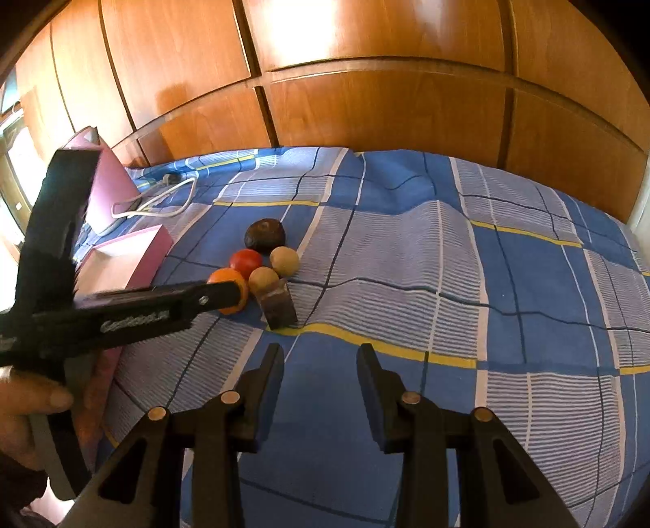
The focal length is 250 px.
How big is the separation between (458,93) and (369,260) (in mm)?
296

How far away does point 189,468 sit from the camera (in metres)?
0.11

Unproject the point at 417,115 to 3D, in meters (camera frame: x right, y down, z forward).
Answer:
(0.144, -0.249, 0.287)

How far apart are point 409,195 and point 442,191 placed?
3.8 cm

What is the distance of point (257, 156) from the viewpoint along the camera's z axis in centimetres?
40.6

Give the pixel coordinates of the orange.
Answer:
(230, 276)

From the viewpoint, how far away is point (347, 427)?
0.424ft

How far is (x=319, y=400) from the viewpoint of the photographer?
5.66 inches

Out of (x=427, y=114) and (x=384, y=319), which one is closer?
(x=384, y=319)

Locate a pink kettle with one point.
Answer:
(108, 183)

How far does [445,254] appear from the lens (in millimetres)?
191

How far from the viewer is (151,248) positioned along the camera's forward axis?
24.8 cm

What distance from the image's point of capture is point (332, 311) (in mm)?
185

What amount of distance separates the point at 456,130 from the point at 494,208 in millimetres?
154

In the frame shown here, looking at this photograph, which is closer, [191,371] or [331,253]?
[191,371]

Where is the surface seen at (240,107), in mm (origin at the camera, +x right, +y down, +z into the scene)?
(-141, -312, 346)

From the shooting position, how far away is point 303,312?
19.1 centimetres

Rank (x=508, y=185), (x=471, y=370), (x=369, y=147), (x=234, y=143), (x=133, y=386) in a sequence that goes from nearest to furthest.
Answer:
(x=471, y=370), (x=133, y=386), (x=508, y=185), (x=369, y=147), (x=234, y=143)

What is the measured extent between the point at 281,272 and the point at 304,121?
0.29 metres
